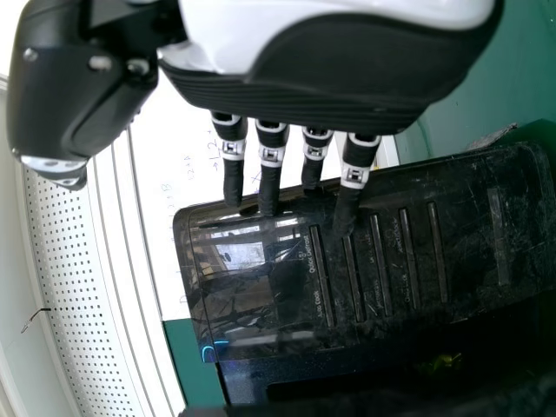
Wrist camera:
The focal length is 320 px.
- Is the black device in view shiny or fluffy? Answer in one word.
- Shiny
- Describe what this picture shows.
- A black and white robot hand reaches over a glossy black device with a row of long, narrow bars, with white paper and a green surface around it.
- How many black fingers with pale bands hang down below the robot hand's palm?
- Four black fingers with pale bands hang down below the palm.
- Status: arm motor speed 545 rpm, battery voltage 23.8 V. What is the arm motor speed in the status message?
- 545 rpm
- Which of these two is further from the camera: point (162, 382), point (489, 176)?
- Point (162, 382)
